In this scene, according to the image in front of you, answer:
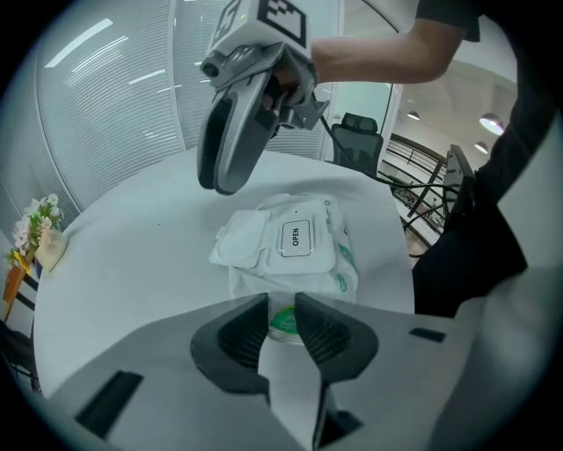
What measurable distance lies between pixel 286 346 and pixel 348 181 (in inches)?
15.67

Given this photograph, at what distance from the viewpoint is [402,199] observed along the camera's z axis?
4.609 ft

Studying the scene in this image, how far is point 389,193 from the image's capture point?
1.028 feet

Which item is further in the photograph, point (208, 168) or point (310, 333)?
point (208, 168)

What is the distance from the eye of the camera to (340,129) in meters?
0.904

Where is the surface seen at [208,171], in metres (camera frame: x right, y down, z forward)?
(-0.078, -0.059, 0.125)

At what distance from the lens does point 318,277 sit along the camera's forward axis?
0.112 metres

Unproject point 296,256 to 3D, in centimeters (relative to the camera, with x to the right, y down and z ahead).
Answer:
(1.4, 2.8, 12.2)

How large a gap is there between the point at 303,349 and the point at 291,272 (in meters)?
0.078

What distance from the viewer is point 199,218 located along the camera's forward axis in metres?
0.220

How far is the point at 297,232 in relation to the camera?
0.452ft

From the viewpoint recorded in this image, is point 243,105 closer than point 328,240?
Yes

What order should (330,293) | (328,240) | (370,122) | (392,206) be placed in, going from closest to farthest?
1. (330,293)
2. (328,240)
3. (392,206)
4. (370,122)

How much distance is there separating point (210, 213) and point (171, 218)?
8.3 centimetres

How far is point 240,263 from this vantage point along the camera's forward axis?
0.130 meters

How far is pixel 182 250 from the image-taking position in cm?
16.9

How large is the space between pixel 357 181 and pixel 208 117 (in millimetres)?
389
